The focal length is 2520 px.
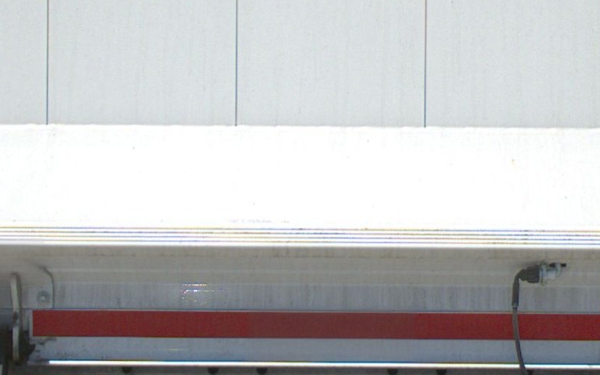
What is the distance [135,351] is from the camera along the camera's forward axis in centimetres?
468

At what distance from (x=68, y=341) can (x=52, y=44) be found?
1.98 ft

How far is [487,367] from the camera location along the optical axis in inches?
182

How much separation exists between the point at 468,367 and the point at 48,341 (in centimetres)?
77

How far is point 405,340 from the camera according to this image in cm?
488

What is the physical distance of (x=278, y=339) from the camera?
4.65 meters

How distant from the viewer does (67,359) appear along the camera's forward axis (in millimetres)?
4650

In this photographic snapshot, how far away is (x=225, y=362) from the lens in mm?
4687

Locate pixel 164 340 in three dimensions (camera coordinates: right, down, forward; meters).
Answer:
(-0.25, 0.28, 4.65)

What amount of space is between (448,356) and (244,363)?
1.25ft

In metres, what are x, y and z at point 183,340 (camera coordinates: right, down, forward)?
(-0.21, 0.28, 4.65)

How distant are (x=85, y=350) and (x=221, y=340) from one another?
251 millimetres

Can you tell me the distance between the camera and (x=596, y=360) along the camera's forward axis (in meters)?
4.67

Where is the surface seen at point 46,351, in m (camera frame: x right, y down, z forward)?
(-0.46, 0.30, 4.64)

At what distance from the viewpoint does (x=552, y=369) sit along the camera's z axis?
4688mm

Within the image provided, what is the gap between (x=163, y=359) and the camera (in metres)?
4.64

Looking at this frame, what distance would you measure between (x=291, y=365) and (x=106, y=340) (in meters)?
0.40
